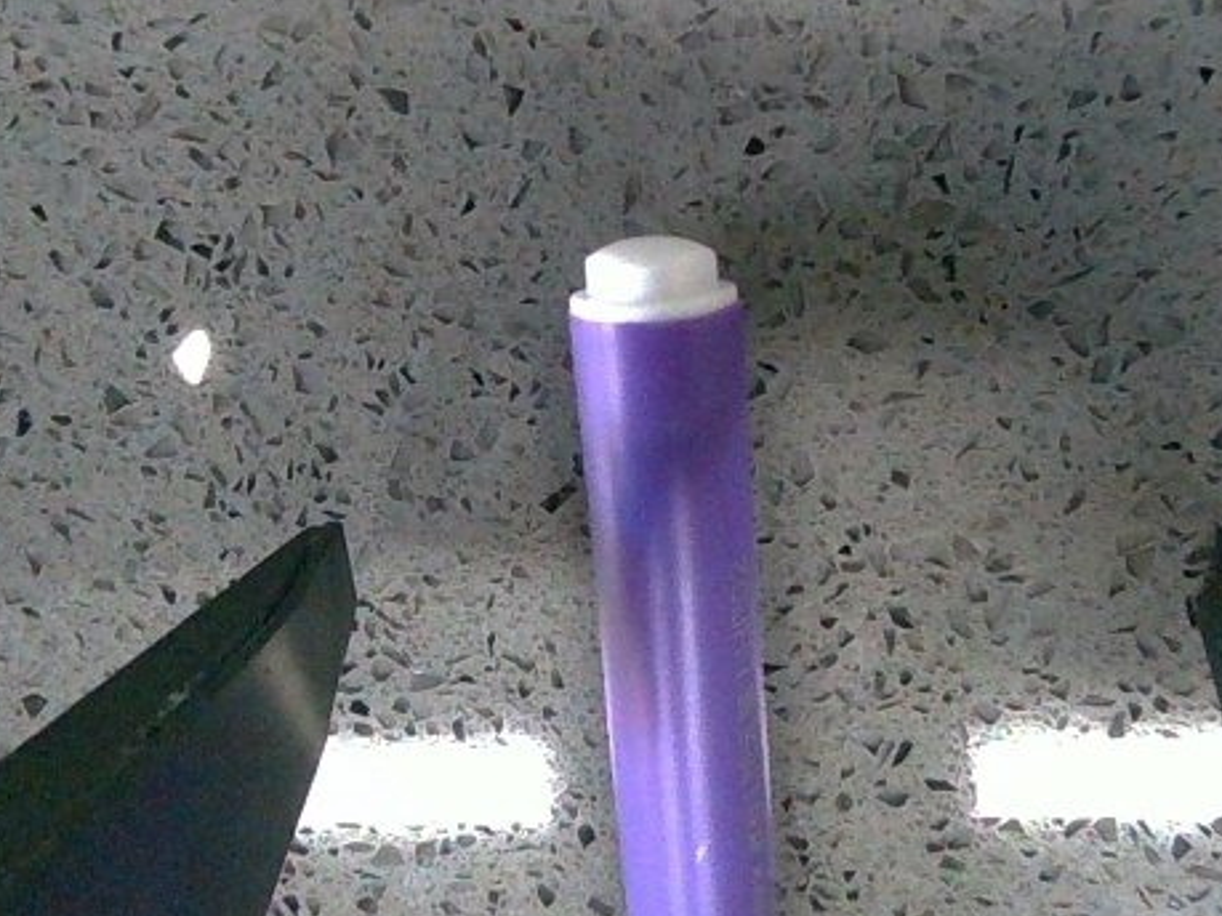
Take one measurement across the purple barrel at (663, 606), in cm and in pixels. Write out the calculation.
Physical size ≈ 1.5 cm
Edge pixels: (601, 612), (757, 598)
Apparent size = √((757 - 601)² + (612 - 598)²) = 157 px
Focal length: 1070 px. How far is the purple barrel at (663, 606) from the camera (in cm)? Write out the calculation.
Distance from the camera = focal length × physical size / apparent size = 1070 × 1.5 / 157 = 10.2 cm
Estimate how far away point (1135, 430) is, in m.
0.10
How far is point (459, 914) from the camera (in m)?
0.12
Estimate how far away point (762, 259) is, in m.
0.10
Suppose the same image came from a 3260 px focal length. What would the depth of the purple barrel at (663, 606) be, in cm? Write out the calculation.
Distance from the camera = focal length × physical size / apparent size = 3260 × 1.5 / 157 = 31.1 cm
